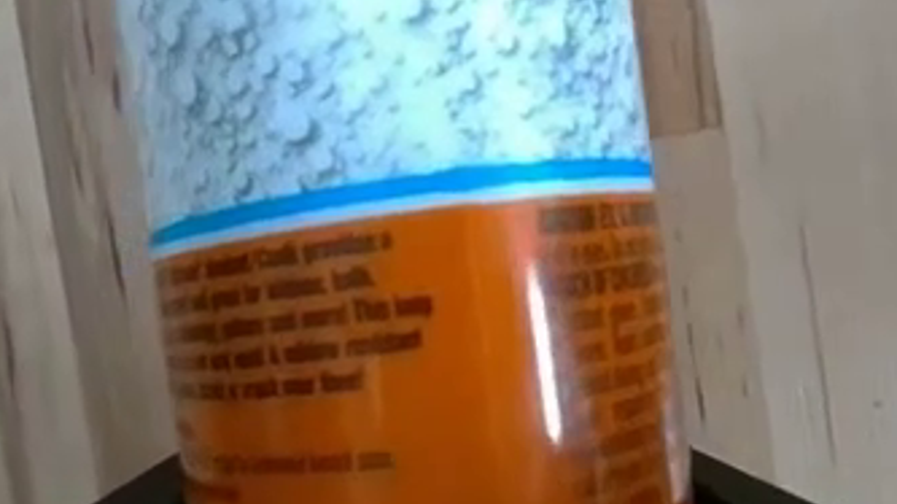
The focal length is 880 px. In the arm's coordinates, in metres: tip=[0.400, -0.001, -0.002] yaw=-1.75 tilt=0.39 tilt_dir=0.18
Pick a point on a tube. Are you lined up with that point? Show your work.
Tube: pixel (402, 381)
Spot straight below the gripper: (445, 475)
Gap right in the picture ≈ -0.002 m
Gap up in the picture ≈ 0.014 m
Picture right, in the arm's axes = (cos(yaw), sin(yaw)) = (cos(-1.75), sin(-1.75)) = (-0.178, -0.984)
Picture up, in the arm's axes = (-sin(yaw), cos(yaw)) = (0.984, -0.178)
Move = gap right × picture right + gap up × picture up = -0.002 × (-0.178, -0.984) + 0.014 × (0.984, -0.178) = (0.014, -0.001) m
Target = tip + move = (0.400, -0.001) + (0.014, -0.001) = (0.414, -0.002) m
Length of the move = √(0.014² + (-0.001)²) = 0.014 m
Lined up (within 0.02 m)? 0.014 < 0.02, so yes
